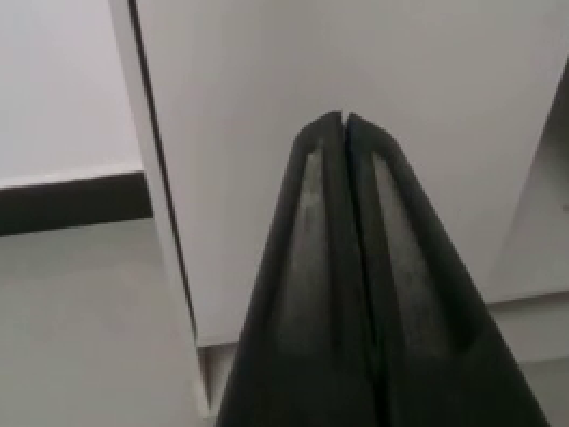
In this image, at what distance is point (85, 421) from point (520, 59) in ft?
1.36

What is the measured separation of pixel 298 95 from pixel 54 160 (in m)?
0.34

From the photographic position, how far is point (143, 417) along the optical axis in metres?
0.55

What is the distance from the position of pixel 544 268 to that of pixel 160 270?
1.034 feet

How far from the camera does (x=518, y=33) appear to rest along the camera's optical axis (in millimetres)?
316

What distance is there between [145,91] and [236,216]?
0.316 feet

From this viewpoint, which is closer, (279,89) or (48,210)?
(279,89)

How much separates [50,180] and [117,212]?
65 millimetres

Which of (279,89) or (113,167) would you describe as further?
(113,167)

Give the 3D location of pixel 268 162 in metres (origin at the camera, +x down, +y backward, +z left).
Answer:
(-0.026, -0.347, 0.009)

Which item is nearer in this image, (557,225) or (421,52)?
(421,52)

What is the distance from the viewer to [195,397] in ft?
1.83

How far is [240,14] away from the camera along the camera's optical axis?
0.28 metres

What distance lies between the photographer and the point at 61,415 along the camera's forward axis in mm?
550

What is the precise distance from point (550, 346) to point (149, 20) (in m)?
0.46

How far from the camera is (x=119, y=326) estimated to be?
58.9 cm

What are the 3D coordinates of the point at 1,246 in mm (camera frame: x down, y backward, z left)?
(29, -629, 254)

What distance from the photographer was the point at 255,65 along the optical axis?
302 millimetres

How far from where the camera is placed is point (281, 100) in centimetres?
31.9

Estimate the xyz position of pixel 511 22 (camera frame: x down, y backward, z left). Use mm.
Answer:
(-86, -310, -102)

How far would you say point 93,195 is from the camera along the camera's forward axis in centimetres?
61.4
